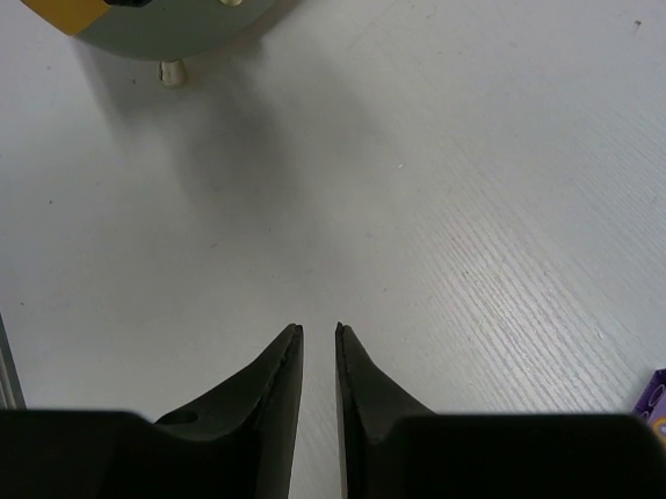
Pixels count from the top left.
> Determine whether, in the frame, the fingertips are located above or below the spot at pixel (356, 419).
above
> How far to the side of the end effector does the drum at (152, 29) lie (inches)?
5.2 inches left
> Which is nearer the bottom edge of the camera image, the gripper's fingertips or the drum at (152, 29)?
the gripper's fingertips
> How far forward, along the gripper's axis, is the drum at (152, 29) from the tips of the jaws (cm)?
27.4 centimeters
